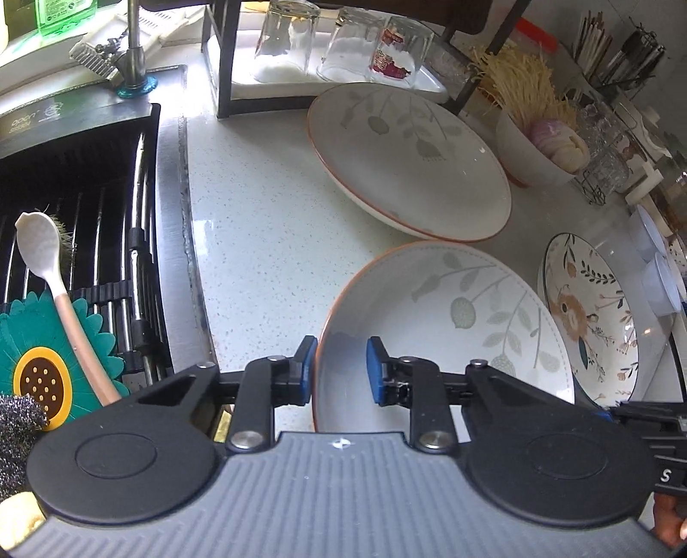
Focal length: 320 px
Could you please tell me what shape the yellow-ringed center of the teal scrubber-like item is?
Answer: Round, like a flower center
the depth at the spot located at x=588, y=317 in centimeters?
Answer: 26.0
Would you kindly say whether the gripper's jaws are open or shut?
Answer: The gripper's jaws are open.
What's the camera's distance to the spot at x=468, y=310 in centimeters?
Answer: 21.4
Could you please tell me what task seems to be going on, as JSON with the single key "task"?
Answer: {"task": "picking up or moving a plate on a kitchen counter"}
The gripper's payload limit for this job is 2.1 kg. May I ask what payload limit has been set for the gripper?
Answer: 2.1 kg
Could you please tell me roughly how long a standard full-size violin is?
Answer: A full-size violin is about 60 cm long.
